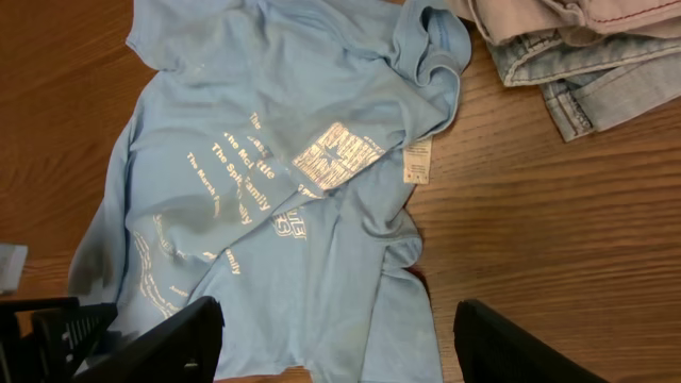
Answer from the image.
<question>What side-to-side motion aligns the claw with the blue fabric located at 251,216 in centimetres? Round it. Number only. Count left as positive.</question>
<answer>9</answer>
<question>Is the white tag located at 417,152 rightward of where the gripper currently is? True or false?</question>
<answer>True.</answer>
<question>the depth at the white tag located at 417,152 in centimetres? Round it. Number only.</question>
<answer>28</answer>
